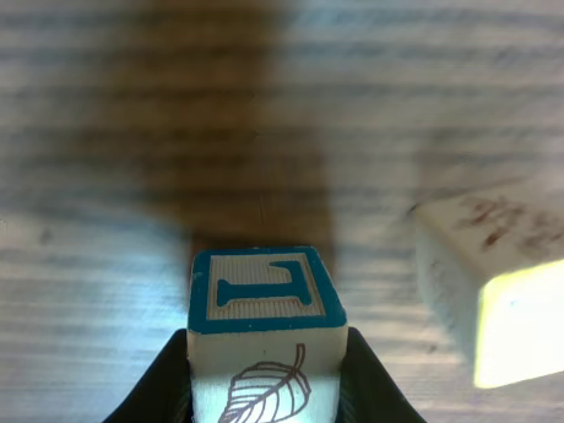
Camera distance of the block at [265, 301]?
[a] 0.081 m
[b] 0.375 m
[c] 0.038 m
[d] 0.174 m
a
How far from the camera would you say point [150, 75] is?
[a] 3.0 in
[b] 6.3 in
a
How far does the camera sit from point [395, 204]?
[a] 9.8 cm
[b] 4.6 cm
a
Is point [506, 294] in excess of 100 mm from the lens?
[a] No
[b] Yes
a
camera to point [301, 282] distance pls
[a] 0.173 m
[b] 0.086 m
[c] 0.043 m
b
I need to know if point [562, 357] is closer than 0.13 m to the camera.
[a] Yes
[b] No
a
